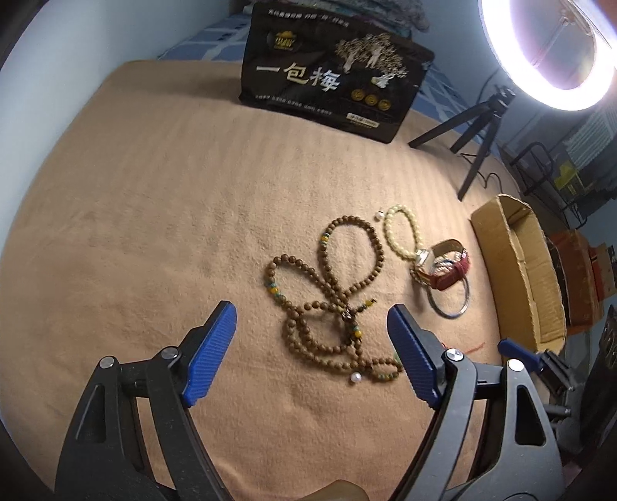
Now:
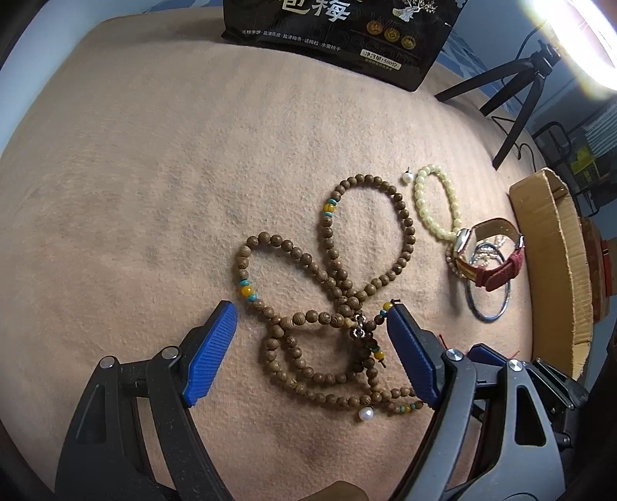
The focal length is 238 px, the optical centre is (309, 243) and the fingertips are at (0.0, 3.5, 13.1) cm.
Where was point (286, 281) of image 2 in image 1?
[298, 285]
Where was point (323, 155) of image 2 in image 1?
[320, 202]
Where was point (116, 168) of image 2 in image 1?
[170, 205]
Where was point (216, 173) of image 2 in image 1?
[249, 214]
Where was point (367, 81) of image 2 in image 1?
[352, 139]
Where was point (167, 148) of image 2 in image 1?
[210, 195]
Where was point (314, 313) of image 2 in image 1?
[317, 302]
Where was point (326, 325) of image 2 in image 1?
[325, 311]
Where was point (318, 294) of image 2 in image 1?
[319, 293]
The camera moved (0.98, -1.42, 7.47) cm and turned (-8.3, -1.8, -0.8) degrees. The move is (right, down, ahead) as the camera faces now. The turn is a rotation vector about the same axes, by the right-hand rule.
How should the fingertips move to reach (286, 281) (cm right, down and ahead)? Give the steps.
In image 1: (298, 285)
Lens distortion: small
Without the rotation = (298, 285) rotated by (8.3, 1.8, 0.8) degrees = (305, 250)
Parallax in y = 250 - 281 = -31 px
Pixels from centre = 250 - 243 = 7 px
Depth = (focal length × move down - pixels from centre × move ahead) / parallax = (238 × (-1.42) - 7 × 7.47) / (-31) = (-337.96 - 52.29) / (-31) = -390.25 / (-31) = 12.6 cm
Right of the camera = (x - centre x) × depth / focal length = (286 - 309) × 12.6 / 238 = -1.2 cm
Down from the camera = (y - centre y) × depth / focal length = (281 - 243) × 12.6 / 238 = 2.0 cm
From the fingertips = (right, down, depth) - fingertips = (-1.2, 2.0, 12.6) - (0.0, 3.5, 13.1) = (-1.2, -1.5, -0.5) cm
Between the fingers? maybe
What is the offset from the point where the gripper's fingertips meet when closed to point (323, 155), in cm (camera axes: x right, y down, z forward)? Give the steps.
In image 1: (320, 202)
Lens distortion: too large to triangulate
Depth by eye ≈ 15.8 cm
Right of the camera ≈ 1.0 cm
Down from the camera ≈ -6.1 cm
From the fingertips = (right, down, depth) - fingertips = (1.0, -6.1, 15.8) - (0.0, 3.5, 13.1) = (1.0, -9.6, 2.7) cm
Between the fingers? no
